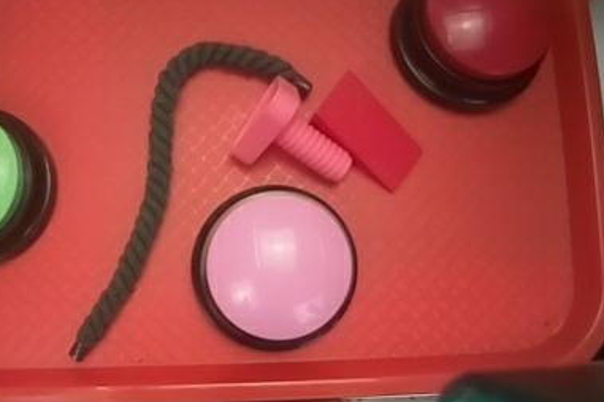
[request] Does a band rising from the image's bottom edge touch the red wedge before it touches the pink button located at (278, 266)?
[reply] no
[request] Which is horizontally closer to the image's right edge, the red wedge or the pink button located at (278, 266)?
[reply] the red wedge
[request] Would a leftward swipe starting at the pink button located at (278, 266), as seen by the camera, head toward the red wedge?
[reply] no
